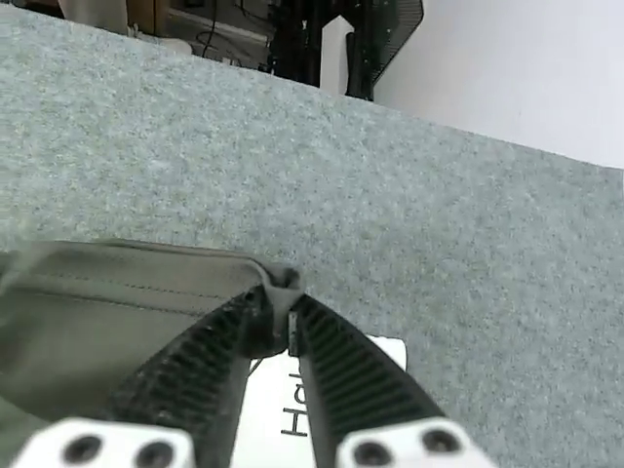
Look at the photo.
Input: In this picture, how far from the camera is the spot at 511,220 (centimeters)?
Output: About 40.6 centimeters.
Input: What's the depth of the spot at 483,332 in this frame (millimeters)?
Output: About 365 millimeters.
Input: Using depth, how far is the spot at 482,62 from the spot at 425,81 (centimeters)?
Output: About 18.0 centimeters.
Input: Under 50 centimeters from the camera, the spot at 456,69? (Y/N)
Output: N.
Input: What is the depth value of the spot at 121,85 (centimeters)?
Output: About 34.1 centimeters.
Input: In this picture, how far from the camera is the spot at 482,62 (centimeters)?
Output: About 74.0 centimeters.
